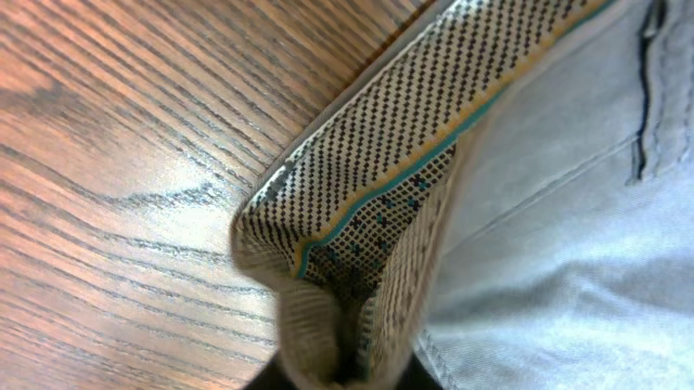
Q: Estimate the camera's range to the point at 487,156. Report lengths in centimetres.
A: Roughly 8.6 cm.
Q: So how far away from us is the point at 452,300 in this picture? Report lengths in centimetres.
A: That's 10.4 cm.
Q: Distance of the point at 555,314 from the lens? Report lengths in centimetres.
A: The point at 555,314 sits about 10.8 cm away.
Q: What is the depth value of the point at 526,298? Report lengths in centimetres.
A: The depth is 10.5 cm.
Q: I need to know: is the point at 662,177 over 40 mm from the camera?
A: Yep.
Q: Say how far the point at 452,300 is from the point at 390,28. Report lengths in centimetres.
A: ~7.6 cm
